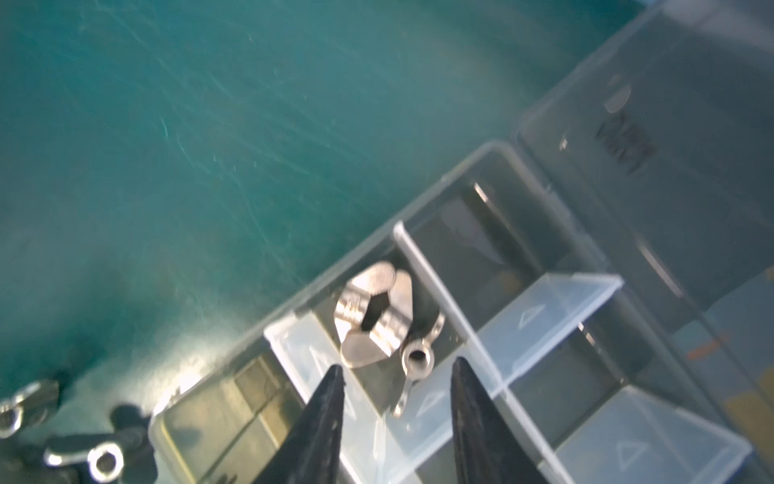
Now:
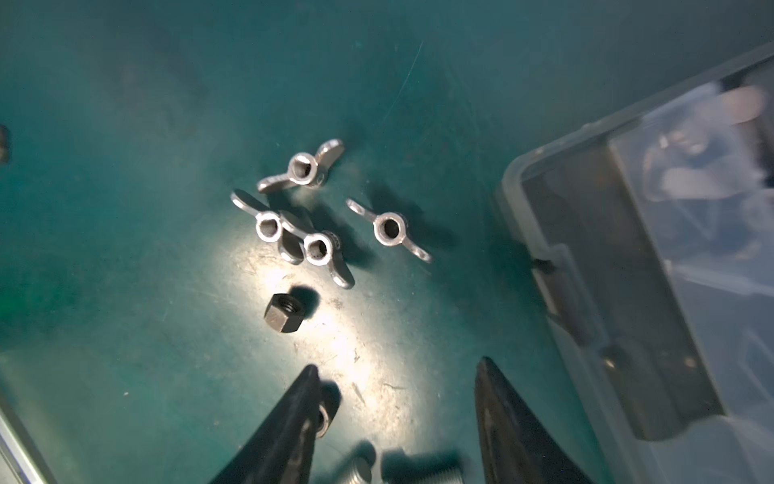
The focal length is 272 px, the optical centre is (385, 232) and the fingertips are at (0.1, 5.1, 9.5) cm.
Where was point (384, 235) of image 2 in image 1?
[100, 469]
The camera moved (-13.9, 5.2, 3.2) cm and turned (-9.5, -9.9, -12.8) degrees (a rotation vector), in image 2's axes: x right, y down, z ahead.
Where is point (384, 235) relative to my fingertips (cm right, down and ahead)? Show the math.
Match in image 1: (100, 469)
Lens distortion: small
With the camera's turn undone = (100, 469) rotated by (9.5, 9.9, 12.8) degrees = (175, 327)
Shift in x = 175 − 384 = -209 px
Pixels from centre = 175 − 385 = -210 px
Depth = (focal length × move right − pixels from centre × move ahead) / shift = (272 × (-13.9) − (-210) × 3.2) / (-209) = (-3780.8 − (-672)) / (-209) = -3108.8 / (-209) = 14.9 cm
Right of the camera = (x − centre x) × depth / focal length = (384 − 385) × 14.9 / 272 = -0.1 cm
Down from the camera = (y − centre y) × depth / focal length = (235 − 232) × 14.9 / 272 = 0.2 cm
Offset = (right, down, depth) − fingertips = (-0.1, 0.2, 14.9) − (0.1, 5.1, 9.5) = (-0.2, -4.9, 5.4) cm
Is that point where the fingertips would close? no
